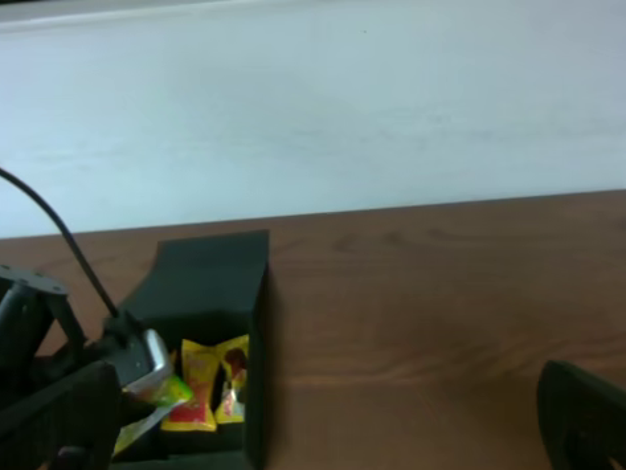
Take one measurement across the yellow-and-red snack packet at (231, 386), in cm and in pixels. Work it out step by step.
True span: about 10.4 cm
Endpoints: (231, 339), (231, 423)
Span in pixels = 423 - 339 = 84 px
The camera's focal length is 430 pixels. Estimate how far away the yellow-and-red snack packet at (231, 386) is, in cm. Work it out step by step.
Depth = focal length * true span / span in pixels = 430 * 10.4 / 84 = 53.2 cm
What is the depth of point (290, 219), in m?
0.809
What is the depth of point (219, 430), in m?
0.518
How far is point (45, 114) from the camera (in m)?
0.697
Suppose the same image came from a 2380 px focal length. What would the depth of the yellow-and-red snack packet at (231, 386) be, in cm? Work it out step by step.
Depth = focal length * true span / span in pixels = 2380 * 10.4 / 84 = 294.7 cm
